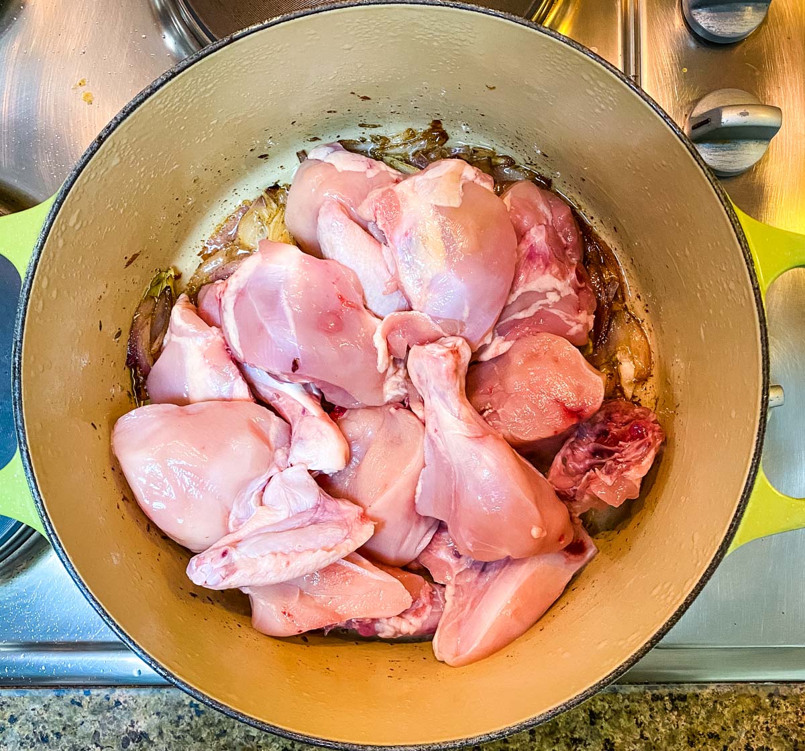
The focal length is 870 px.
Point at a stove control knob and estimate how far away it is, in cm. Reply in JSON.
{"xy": [732, 129], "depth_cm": 36.5}
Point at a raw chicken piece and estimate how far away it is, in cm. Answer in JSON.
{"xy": [479, 469], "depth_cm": 34.2}
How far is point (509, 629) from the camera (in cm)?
34.9
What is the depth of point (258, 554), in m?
0.339
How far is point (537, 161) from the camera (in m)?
0.395
